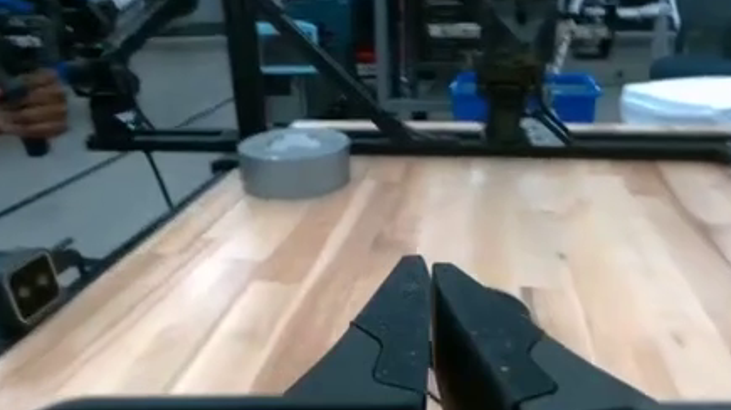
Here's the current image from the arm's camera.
Report the depth difference of the surface at (530, 83) with respect to the surface at (244, 271). Tell me briefly.
My estimate is 20.9cm.
Identify the one closer to the camera: the surface at (424, 135) or the surface at (27, 242). Tell me briefly.
The surface at (424, 135) is closer.
Quick one: depth of the surface at (172, 51)? Tell me briefly.
Approximately 648.3cm.
Check whether the distance from the camera to the surface at (560, 273) is below 90cm.
yep
Is the surface at (447, 71) less than 500cm from the camera?
yep
Give me the direct distance from the surface at (27, 242) to the surface at (560, 273). Tell me briefly.
It's about 249.4cm.
Tell me how far it is between the surface at (424, 135) and the surface at (172, 51). Tell me briefly.
Roughly 644.2cm.
